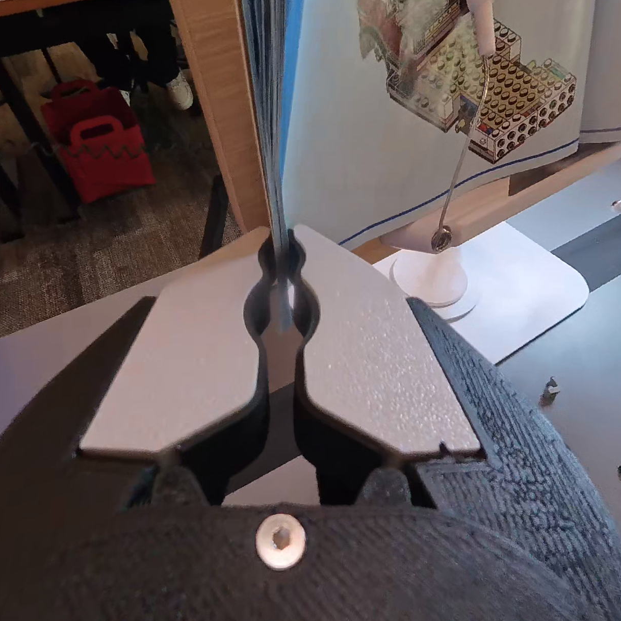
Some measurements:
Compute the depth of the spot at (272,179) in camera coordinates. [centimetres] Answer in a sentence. The z-distance from the camera to the spot at (272,179) is 10.4 centimetres.
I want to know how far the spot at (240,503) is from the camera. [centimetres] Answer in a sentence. The distance from the camera to the spot at (240,503) is 26.9 centimetres.
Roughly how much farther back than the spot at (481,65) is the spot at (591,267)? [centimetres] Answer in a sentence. The difference in camera distance, the spot at (591,267) minus the spot at (481,65), is 22.7 centimetres.
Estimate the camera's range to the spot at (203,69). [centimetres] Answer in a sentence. The camera's distance to the spot at (203,69) comes out to 10.3 centimetres.
